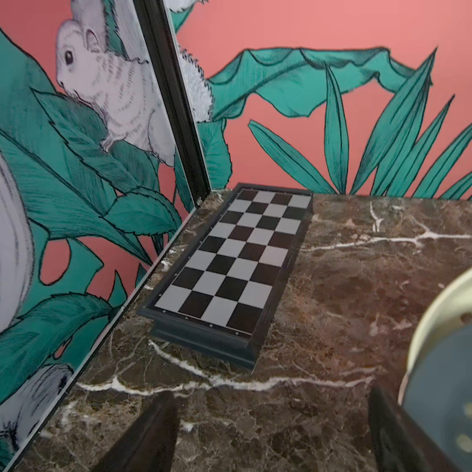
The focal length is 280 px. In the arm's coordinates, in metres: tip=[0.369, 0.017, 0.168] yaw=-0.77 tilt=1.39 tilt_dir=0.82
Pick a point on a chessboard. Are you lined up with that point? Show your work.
Chessboard: at (212, 304)
Going straight down, the gripper lands: below the image
Error right in the image ≈ -0.069 m
Error up in the image ≈ 0.144 m
Image right, in the arm's axes = (cos(yaw), sin(yaw)) = (cos(-0.77), sin(-0.77)) = (0.718, -0.696)
Image up, in the arm's axes = (-sin(yaw), cos(yaw)) = (0.696, 0.718)
Move = error right × image right + error up × image up = -0.069 × (0.718, -0.696) + 0.144 × (0.696, 0.718) = (0.051, 0.151) m
Goal = tip + move = (0.369, 0.017) + (0.051, 0.151) = (0.420, 0.168) m
Distance to move = √(0.051² + 0.151²) = 0.159 m
Lined up (within 0.02 m)? 0.159 ≥ 0.02, so no
